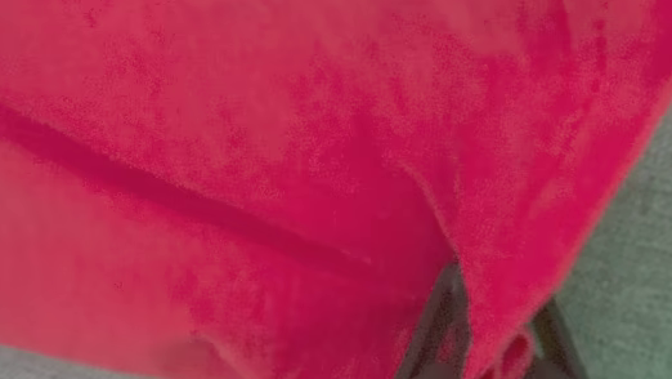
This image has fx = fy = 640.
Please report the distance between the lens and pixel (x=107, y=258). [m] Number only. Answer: 0.114
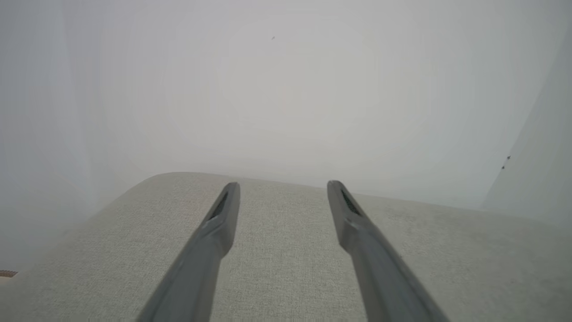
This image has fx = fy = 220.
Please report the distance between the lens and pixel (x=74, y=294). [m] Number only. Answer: 0.222
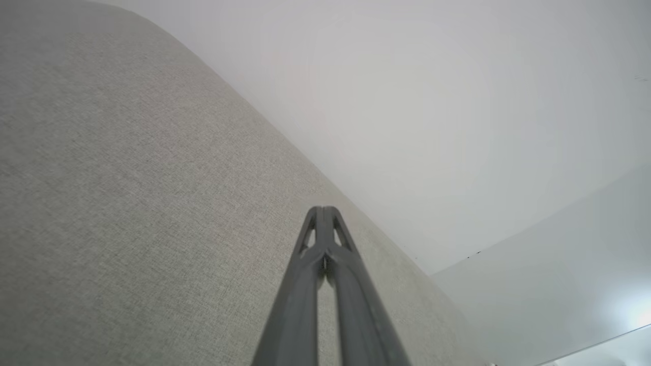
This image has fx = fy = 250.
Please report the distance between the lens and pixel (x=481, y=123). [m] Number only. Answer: 0.579
